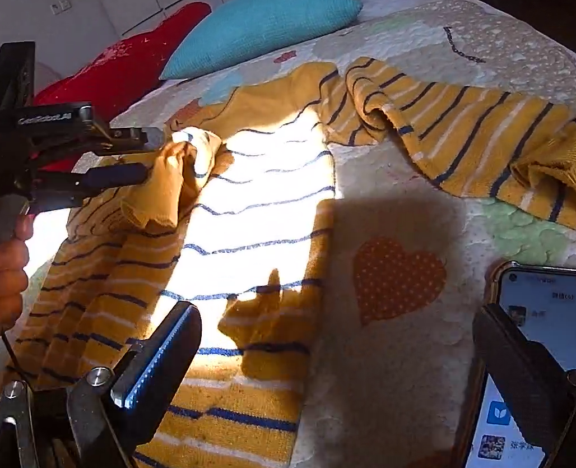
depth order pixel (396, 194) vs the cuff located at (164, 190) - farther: cuff located at (164, 190)
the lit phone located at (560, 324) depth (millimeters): 121
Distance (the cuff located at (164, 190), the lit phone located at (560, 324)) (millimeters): 294
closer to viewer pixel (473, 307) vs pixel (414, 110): pixel (473, 307)
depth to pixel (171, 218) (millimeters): 286
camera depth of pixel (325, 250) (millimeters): 225
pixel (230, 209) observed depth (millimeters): 292
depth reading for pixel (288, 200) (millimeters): 272
